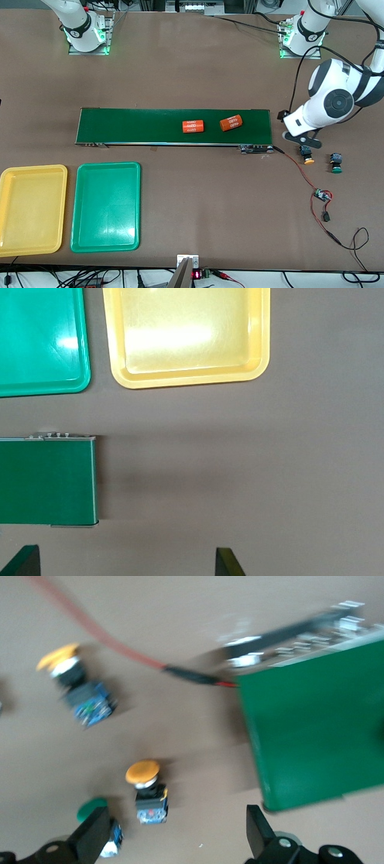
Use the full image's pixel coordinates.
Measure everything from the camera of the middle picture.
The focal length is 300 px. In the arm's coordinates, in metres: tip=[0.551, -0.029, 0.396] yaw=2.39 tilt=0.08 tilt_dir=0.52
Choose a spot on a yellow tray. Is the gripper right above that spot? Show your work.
Yellow tray: pixel (187, 379)
Where the gripper would land: (147, 437)
Gap right in the image ≈ 0.071 m
Gap up in the image ≈ 0.104 m
Image right, in the arm's axes = (cos(yaw), sin(yaw)) = (cos(2.39), sin(2.39)) = (-0.731, 0.683)
Image up, in the arm's axes = (-sin(yaw), cos(yaw)) = (-0.683, -0.731)
Move = gap right × image right + gap up × image up = 0.071 × (-0.731, 0.683) + 0.104 × (-0.683, -0.731) = (-0.123, -0.028) m
New position = tip + move = (0.551, -0.029) + (-0.123, -0.028) = (0.428, -0.057) m
Distance to move = √((-0.123)² + (-0.028)²) = 0.126 m
Lined up (within 0.02 m)? 0.126 ≥ 0.02, so no
